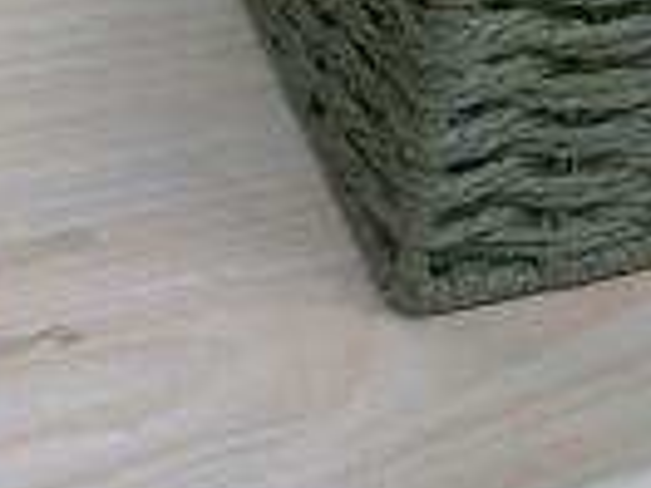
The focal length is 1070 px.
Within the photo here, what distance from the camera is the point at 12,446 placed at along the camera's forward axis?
0.196 metres

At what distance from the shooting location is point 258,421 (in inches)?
7.95

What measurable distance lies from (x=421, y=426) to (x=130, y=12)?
0.153 metres

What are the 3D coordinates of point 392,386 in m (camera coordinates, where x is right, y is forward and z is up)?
(0.013, 0.209, -0.028)

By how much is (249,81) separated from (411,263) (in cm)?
8.7

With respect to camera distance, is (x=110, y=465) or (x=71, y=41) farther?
(x=71, y=41)

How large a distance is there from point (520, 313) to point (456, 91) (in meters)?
0.057

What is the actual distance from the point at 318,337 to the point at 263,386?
16 mm

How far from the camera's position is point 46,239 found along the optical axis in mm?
233

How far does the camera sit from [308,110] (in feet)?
0.827

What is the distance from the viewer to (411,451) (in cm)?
19.9

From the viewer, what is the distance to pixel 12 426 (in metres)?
0.199

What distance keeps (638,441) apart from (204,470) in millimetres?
80

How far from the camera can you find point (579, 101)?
19.7 centimetres

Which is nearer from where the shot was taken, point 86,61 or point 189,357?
point 189,357

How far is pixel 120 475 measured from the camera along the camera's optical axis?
0.193 meters

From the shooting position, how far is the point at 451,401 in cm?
20.7

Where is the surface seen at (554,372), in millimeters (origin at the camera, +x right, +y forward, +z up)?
(45, 212, -25)

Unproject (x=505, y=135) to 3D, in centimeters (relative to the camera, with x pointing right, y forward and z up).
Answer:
(3.3, 19.6, 2.0)
